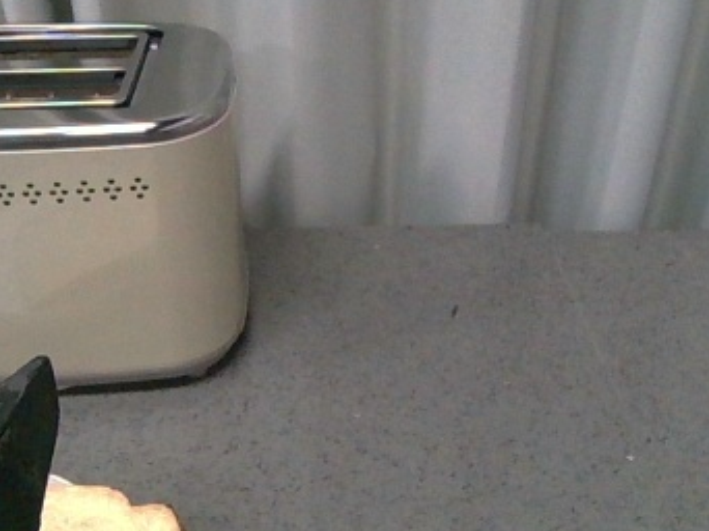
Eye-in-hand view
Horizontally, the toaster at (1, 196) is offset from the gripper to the left.
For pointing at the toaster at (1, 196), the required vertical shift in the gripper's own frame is down.
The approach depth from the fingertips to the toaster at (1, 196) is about 28.3 cm.
